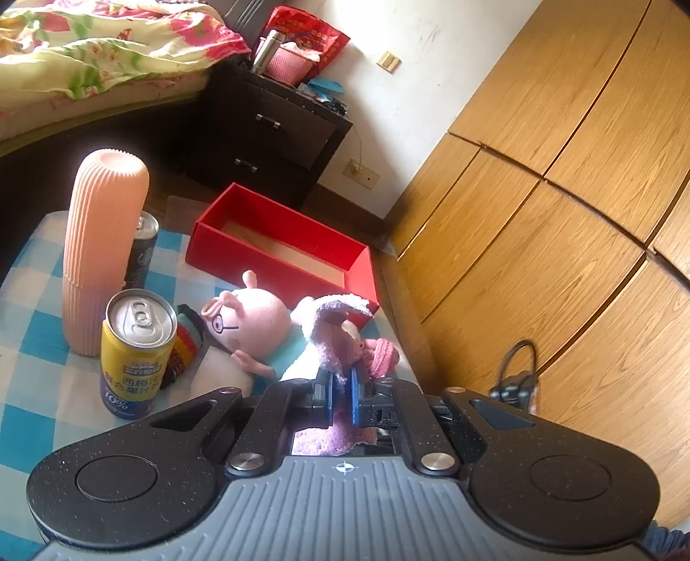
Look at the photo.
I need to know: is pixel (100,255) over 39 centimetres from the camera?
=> No.
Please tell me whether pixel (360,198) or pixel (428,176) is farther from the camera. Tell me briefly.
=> Between pixel (360,198) and pixel (428,176), the one lying at greater depth is pixel (360,198).
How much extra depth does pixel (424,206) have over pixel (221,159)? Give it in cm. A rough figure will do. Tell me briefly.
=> The distance from the camera to pixel (424,206) exceeds that to pixel (221,159) by 21 centimetres.
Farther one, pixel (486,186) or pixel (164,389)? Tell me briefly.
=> Comparing pixel (486,186) with pixel (164,389), the object at greater depth is pixel (486,186).
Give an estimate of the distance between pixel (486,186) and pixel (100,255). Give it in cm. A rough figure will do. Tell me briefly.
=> Going straight from pixel (486,186) to pixel (100,255) covers 102 centimetres.
